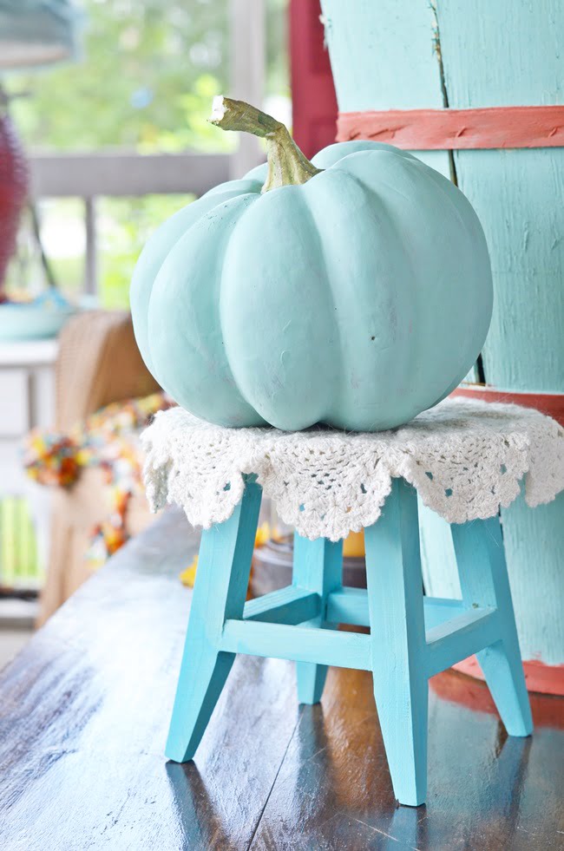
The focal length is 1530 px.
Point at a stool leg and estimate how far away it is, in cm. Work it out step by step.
Position in the image: (398, 640)
Edges: (393, 481), (409, 804)
Size in pixels = √((409 - 393)² + (804 - 481)²) = 323 px
Physical size ≈ 19.1 cm
Depth = focal length · physical size / size in pixels = 1530 · 19.1 / 323 = 90.5 cm
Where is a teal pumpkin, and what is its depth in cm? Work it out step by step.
Position in the image: (316, 291)
Edges: (134, 325), (488, 260)
Size in pixels = √((488 - 134)² + (325 - 260)²) = 360 px
Physical size ≈ 21.3 cm
Depth = focal length · physical size / size in pixels = 1530 · 21.3 / 360 = 90.5 cm
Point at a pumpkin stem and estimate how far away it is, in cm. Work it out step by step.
Position in the image: (274, 136)
Edges: (218, 96), (306, 180)
Size in pixels = √((306 - 218)² + (180 - 96)²) = 122 px
Physical size ≈ 7.5 cm
Depth = focal length · physical size / size in pixels = 1530 · 7.5 / 122 = 94.1 cm
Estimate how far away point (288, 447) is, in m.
0.903
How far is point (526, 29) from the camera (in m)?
1.009
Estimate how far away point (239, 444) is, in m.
0.915
